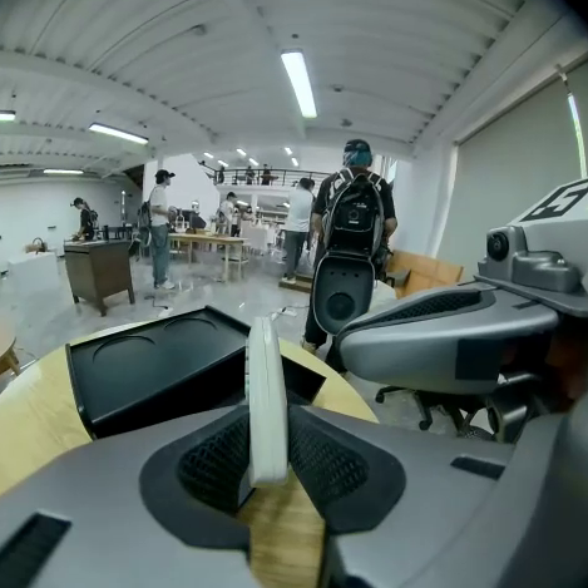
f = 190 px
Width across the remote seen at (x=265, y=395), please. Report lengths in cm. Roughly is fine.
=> 2
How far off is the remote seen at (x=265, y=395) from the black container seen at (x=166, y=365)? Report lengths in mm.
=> 166
